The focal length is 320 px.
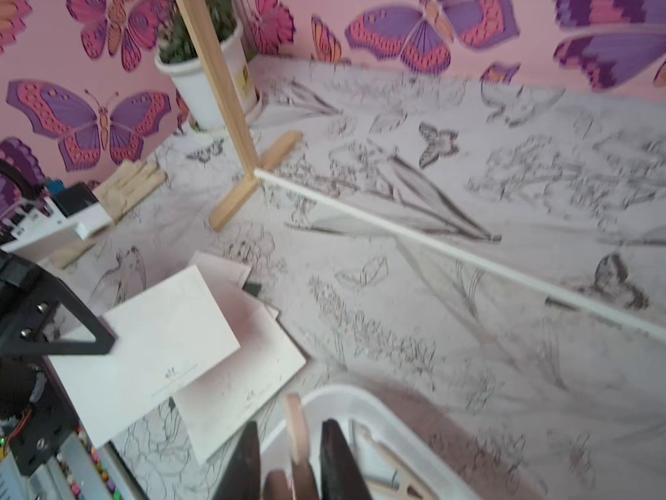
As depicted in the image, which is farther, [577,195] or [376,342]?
[577,195]

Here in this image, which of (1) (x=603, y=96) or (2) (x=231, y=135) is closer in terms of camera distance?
(2) (x=231, y=135)

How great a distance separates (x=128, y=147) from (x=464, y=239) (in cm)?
69.0

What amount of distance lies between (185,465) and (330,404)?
17.2 cm

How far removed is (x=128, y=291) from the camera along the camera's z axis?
1.487 feet

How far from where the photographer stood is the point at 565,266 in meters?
0.38

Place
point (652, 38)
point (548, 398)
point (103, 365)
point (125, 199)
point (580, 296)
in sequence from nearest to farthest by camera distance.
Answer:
1. point (103, 365)
2. point (548, 398)
3. point (580, 296)
4. point (652, 38)
5. point (125, 199)

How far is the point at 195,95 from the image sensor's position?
56.5cm

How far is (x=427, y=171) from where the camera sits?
487mm

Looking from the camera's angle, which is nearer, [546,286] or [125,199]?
[546,286]

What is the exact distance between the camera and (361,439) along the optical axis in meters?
0.30

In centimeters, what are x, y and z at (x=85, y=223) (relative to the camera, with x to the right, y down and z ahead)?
(-22.6, -2.2, 26.8)

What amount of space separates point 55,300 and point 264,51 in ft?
2.58

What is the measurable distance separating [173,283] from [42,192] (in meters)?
0.14

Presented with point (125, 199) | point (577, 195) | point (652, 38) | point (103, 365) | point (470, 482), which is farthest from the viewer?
point (125, 199)

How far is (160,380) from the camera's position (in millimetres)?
267

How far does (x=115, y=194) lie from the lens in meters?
0.58

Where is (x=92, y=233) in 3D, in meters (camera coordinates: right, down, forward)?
(-0.231, -0.015, 0.283)

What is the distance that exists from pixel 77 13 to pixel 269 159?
42.4 centimetres

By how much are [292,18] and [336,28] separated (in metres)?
0.12

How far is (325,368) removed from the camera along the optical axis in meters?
0.35

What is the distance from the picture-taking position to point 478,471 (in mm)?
288

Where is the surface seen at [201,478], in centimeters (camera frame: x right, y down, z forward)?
(-13.2, 21.3, 30.6)
